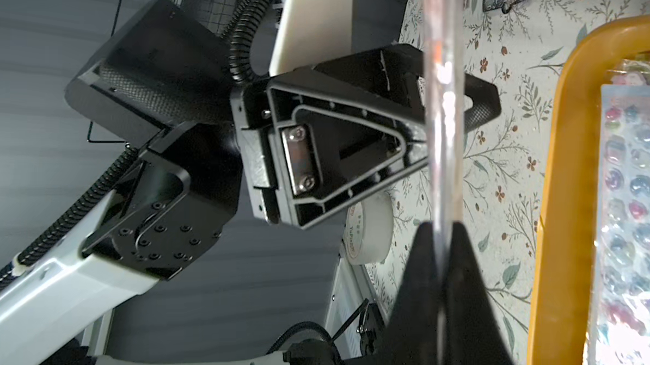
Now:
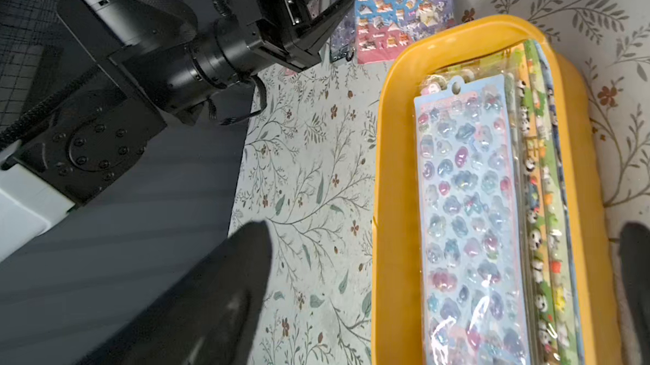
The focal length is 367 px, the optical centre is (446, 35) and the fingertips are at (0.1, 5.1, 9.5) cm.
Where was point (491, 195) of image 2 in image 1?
out of view
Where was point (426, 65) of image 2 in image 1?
[622, 47]
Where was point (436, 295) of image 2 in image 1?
[610, 328]
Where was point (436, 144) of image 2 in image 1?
[631, 152]
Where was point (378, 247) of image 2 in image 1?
[541, 249]
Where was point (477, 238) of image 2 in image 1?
out of view
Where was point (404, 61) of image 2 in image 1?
[592, 44]
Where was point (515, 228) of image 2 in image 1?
out of view
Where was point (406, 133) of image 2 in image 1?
[587, 126]
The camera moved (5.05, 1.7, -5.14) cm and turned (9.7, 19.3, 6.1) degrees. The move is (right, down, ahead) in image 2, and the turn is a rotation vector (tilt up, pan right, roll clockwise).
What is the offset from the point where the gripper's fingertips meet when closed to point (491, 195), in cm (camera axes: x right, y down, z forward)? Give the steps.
Same point in image 1: out of view, so can't triangulate
Depth ≈ 23.6 cm
Right of the camera ≈ 2.9 cm
Down from the camera ≈ 9.6 cm
Offset = (right, down, depth) - fingertips = (2.9, 9.6, 23.6) - (0.1, 5.1, 9.5) = (2.8, 4.5, 14.1) cm
If I closed now, would that point be between the fingertips? no
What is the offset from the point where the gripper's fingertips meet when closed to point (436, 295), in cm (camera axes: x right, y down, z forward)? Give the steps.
Same point in image 1: (610, 328)
Lens distortion: small
With the camera's turn undone = (610, 328) rotated by (-9.7, -19.3, -6.1) degrees = (524, 390)
Disparity in y = 390 - 295 = 95 px
Pixels from centre = 390 - 35 = 355 px
Depth = (focal length * move down - pixels from centre * move ahead) / disparity = (367 * 1.7 - 355 * (-5.14)) / 95 = (623.9 - (-1824.7)) / 95 = 2448.6 / 95 = 25.8 cm
Right of the camera ≈ -0.7 cm
Down from the camera ≈ 17.2 cm
Offset = (right, down, depth) - fingertips = (-0.7, 17.2, 25.8) - (0.1, 5.1, 9.5) = (-0.8, 12.1, 16.3) cm
If I closed now, would that point be between the fingertips? no
